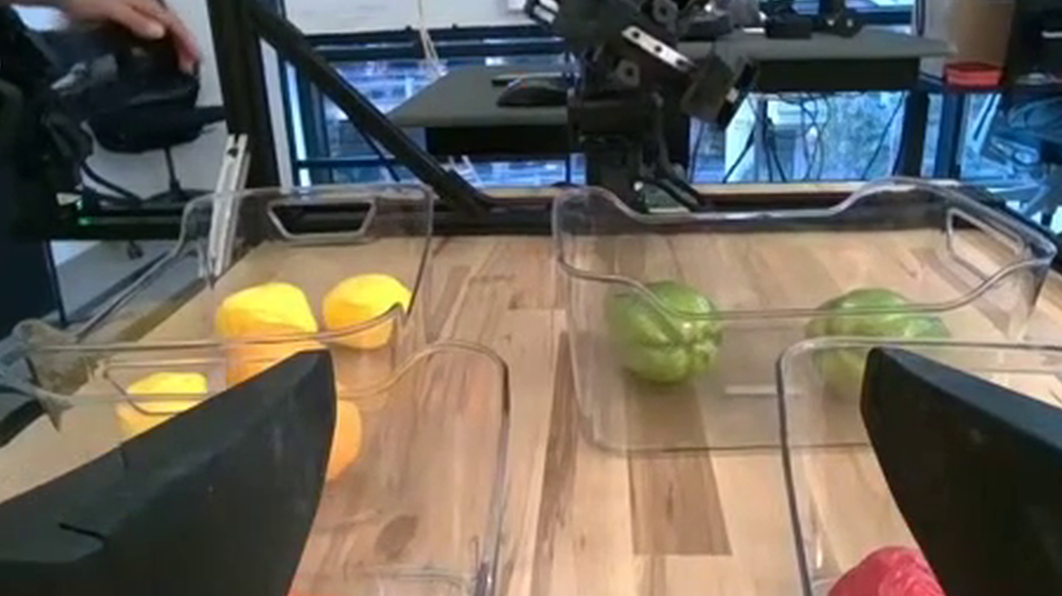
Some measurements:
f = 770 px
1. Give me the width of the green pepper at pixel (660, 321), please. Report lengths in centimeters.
6.1cm.
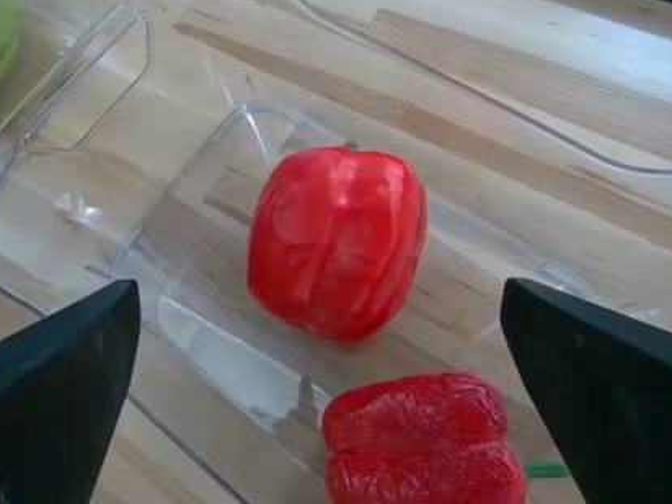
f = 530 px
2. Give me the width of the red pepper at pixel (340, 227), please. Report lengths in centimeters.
6.9cm.
